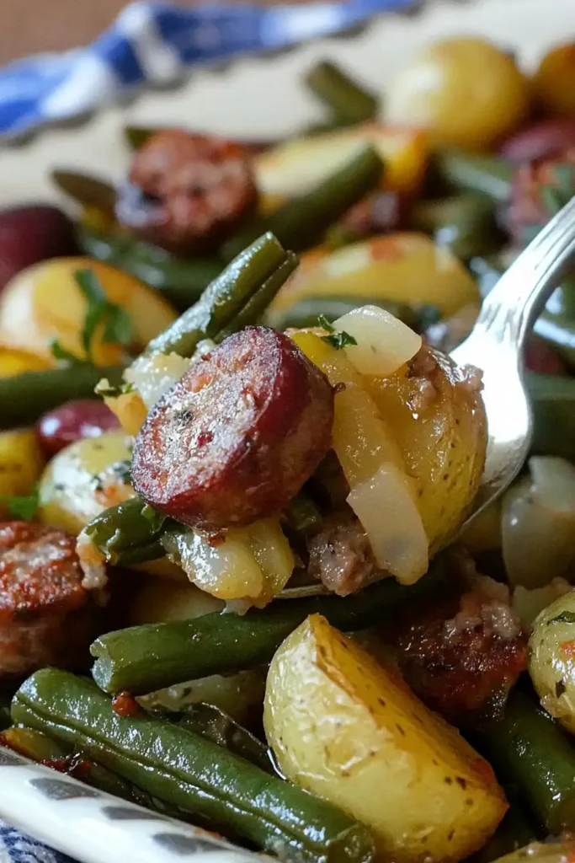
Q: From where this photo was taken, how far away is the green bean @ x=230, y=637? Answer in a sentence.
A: The z-distance from the camera to the green bean @ x=230, y=637 is 0.22 m.
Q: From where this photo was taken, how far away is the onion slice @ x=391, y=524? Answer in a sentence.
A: The z-distance from the camera to the onion slice @ x=391, y=524 is 0.21 m.
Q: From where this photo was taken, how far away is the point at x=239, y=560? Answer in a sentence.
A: The z-distance from the camera to the point at x=239, y=560 is 0.21 m.
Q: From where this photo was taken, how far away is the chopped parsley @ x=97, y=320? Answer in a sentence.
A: The z-distance from the camera to the chopped parsley @ x=97, y=320 is 0.31 m.
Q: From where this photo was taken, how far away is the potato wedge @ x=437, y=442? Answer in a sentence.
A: The z-distance from the camera to the potato wedge @ x=437, y=442 is 0.22 m.
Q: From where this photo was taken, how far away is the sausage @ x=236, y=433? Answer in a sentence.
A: The z-distance from the camera to the sausage @ x=236, y=433 is 0.20 m.
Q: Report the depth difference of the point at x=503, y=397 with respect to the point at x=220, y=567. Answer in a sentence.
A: The range offset of the point at x=503, y=397 beyond the point at x=220, y=567 is 0.04 m.
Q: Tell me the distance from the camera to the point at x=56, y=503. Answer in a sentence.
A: From the viewpoint of this photo, the point at x=56, y=503 is 0.26 m away.
